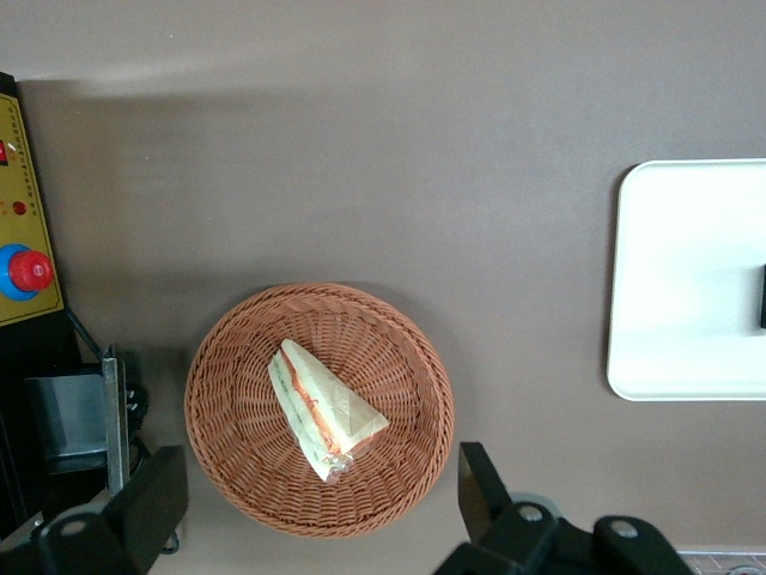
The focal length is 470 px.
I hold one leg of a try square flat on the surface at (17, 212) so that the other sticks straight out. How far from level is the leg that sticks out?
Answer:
4 degrees
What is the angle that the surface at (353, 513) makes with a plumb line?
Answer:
37 degrees
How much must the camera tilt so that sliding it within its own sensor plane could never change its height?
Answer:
9 degrees
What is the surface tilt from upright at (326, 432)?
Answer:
49 degrees
